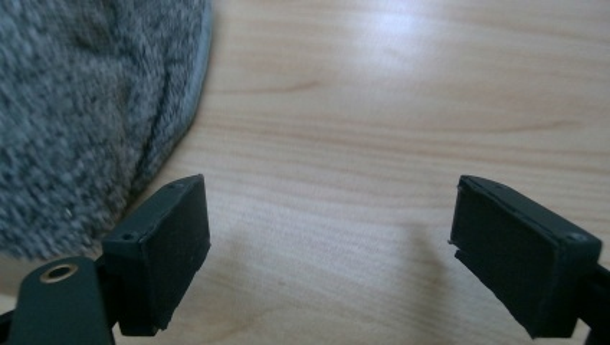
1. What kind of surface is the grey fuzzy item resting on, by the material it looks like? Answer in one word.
Wood
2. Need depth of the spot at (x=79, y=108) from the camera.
About 95 millimetres
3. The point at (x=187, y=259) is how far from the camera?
About 81 millimetres
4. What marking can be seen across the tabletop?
It has streaky brown grain lines running across it.
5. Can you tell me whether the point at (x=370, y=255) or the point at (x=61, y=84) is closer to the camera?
The point at (x=61, y=84)
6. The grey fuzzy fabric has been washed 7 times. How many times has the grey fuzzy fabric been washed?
It has been washed 7 times.
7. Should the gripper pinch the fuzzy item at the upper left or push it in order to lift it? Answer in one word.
Pinch
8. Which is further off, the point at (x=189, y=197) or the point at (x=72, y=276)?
The point at (x=189, y=197)
